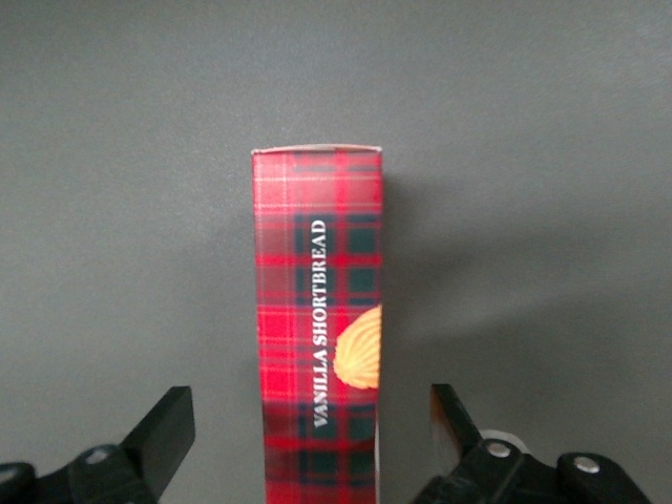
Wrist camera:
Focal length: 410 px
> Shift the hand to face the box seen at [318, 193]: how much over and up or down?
Right 0.6 cm, up 7.7 cm.
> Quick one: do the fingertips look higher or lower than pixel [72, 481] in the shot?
Higher.
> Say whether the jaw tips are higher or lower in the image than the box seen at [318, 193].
Lower.
